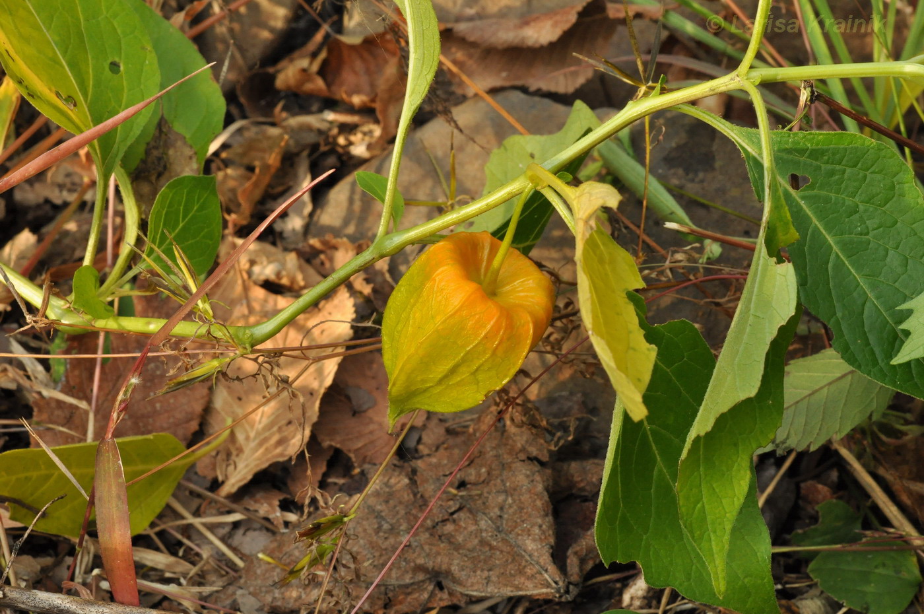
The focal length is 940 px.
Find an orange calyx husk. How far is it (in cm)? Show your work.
Position in the image: (461, 325)
Endpoints: (389, 420), (519, 253)
Size in the image = √((519 - 389)² + (420 - 253)²) = 212 px
True size ≈ 4.7 cm
Distance = focal length × true size / size in the image = 940 × 4.7 / 212 = 20.8 cm
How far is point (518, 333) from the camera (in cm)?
20.6
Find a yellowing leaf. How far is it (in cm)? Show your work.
Position in the image: (611, 300)
Endpoints: (585, 183), (637, 420)
Size in the image = √((637 - 585)² + (420 - 183)²) = 243 px
True size ≈ 4.5 cm
Distance = focal length × true size / size in the image = 940 × 4.5 / 243 = 17.4 cm
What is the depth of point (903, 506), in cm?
27.4
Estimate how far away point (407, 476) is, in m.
0.280
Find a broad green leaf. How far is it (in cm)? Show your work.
Position in the image: (730, 461)
Endpoints: (713, 585), (760, 249)
Size in the image = √((760 - 713)² + (585 - 249)²) = 339 px
True size ≈ 6.9 cm
Distance = focal length × true size / size in the image = 940 × 6.9 / 339 = 19.1 cm
